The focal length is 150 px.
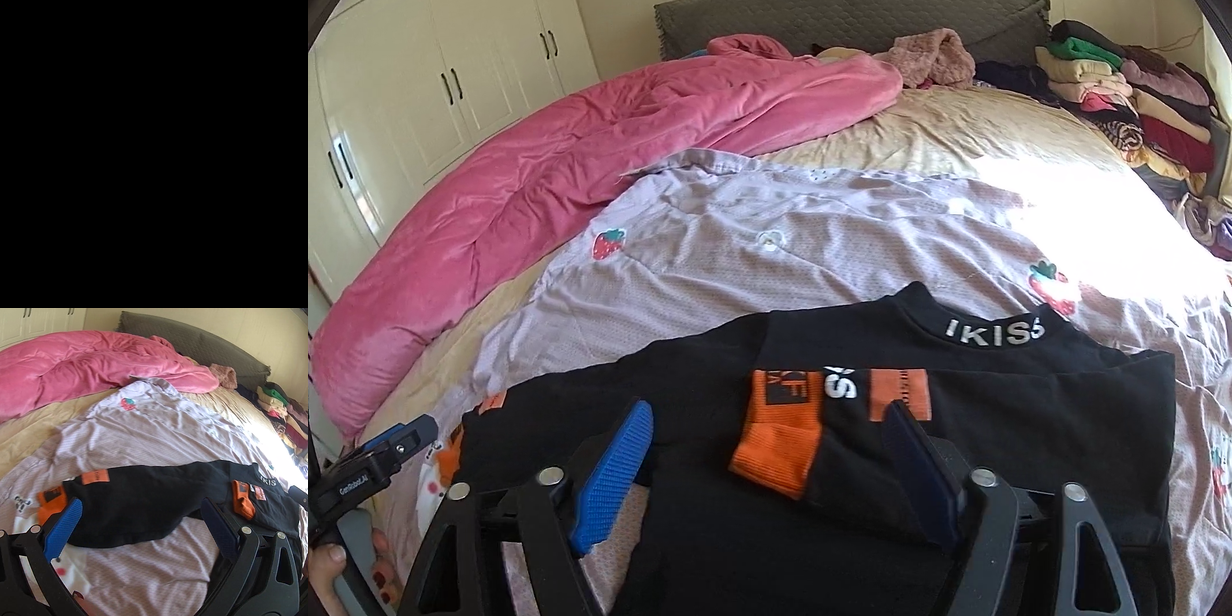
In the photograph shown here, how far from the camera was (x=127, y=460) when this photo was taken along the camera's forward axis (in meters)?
0.27

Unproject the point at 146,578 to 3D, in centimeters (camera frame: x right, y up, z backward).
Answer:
(-0.6, -14.8, -14.2)

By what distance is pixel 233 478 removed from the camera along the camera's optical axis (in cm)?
30.6

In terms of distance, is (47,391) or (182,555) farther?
(47,391)

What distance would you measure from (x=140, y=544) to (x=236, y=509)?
0.20 metres

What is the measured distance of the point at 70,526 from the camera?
0.262ft

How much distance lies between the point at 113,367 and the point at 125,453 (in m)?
0.43

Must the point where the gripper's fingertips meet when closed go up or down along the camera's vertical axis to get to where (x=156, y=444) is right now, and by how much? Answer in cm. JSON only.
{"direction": "up", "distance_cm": 7.0}

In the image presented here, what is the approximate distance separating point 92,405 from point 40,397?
18.7 centimetres

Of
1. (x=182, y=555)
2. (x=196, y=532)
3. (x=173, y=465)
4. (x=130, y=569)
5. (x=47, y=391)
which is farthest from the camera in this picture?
(x=47, y=391)

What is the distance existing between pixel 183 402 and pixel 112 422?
1.000 ft

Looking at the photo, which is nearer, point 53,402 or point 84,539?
point 84,539

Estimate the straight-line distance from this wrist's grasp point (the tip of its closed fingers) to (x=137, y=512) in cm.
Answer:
7.4

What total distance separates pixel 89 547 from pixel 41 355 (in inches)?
24.31

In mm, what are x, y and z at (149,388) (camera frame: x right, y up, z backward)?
(-12, 299, -539)

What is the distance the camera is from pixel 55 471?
8.39 inches

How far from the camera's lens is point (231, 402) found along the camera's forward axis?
3.119 feet

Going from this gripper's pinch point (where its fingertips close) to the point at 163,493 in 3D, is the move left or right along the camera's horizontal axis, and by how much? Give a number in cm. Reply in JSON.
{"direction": "right", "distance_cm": 2.8}

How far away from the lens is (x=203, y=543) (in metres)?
0.20

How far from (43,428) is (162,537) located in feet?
1.15

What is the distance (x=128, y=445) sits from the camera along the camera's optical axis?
0.30 metres

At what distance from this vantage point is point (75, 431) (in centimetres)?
27.1

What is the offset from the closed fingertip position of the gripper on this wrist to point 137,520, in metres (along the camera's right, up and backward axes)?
(-0.009, -0.047, -0.056)

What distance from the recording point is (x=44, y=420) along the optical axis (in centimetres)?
29.3

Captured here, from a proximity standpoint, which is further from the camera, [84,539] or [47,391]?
[47,391]

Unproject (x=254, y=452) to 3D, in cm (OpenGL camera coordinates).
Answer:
(37.2, 3.3, -44.1)

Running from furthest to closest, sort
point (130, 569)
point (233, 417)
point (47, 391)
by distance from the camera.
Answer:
point (233, 417)
point (47, 391)
point (130, 569)
